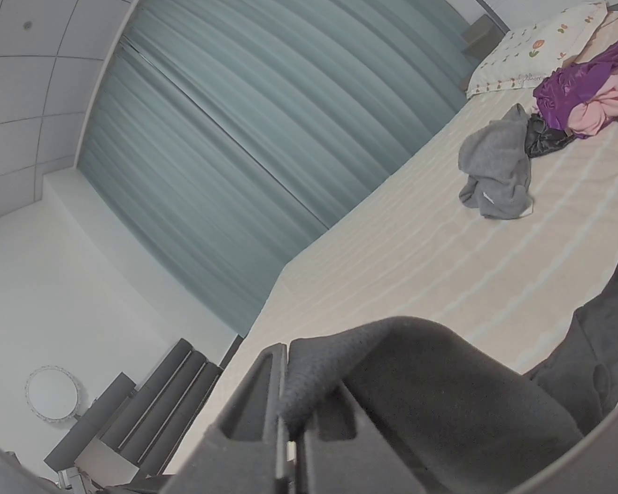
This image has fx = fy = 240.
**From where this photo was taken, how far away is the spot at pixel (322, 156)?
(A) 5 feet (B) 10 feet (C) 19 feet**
A

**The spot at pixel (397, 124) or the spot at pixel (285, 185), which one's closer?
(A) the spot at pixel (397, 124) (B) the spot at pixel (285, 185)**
A

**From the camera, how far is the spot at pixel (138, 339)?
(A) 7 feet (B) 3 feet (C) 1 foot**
A

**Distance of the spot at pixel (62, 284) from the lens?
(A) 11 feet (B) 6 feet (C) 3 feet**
B

